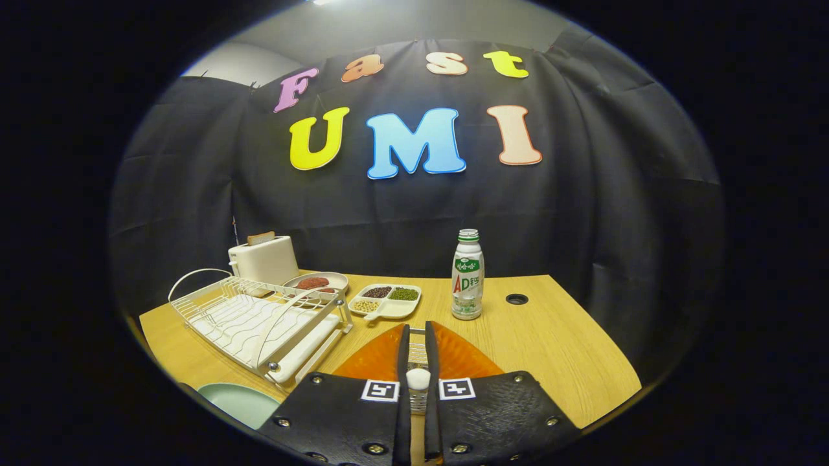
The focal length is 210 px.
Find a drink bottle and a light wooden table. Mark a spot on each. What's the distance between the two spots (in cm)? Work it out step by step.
Drink bottle: at (466, 275), depth: about 36.9 cm
Light wooden table: at (556, 349), depth: about 24.7 cm
Offset across the image: about 19.1 cm
Depth offset = 36.9 - 24.7 = 12.2 cm
Distance = sqrt(offset across the image^2 + depth offset^2) = sqrt(19.1^2 + 12.2^2) = 22.7 cm
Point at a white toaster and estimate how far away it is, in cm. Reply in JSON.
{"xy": [263, 259], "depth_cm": 47.8}
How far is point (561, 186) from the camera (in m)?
0.60
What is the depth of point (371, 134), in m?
0.68
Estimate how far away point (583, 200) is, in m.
0.57
